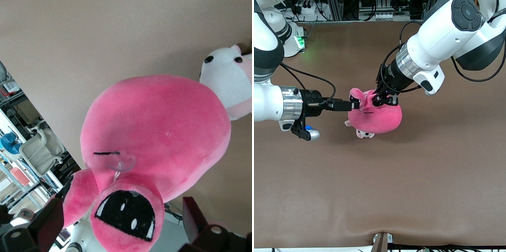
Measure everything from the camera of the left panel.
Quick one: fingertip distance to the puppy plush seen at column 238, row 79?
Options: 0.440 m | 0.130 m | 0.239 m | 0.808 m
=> 0.239 m
